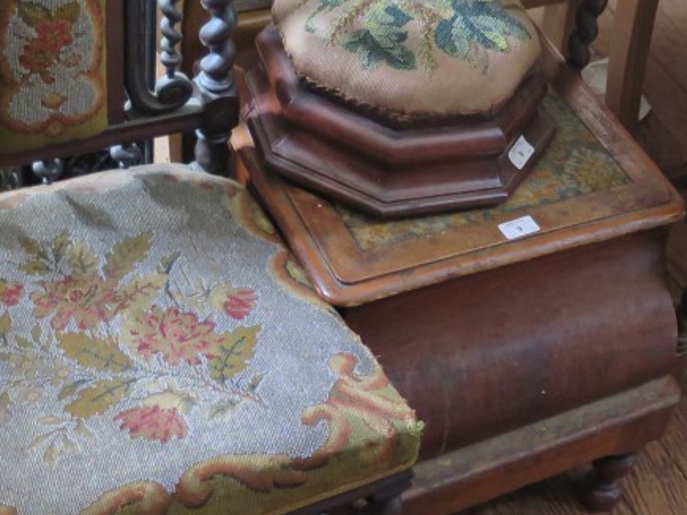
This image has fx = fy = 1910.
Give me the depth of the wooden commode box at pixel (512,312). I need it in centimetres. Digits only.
176.9

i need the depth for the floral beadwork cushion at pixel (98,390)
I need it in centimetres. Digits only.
154.6

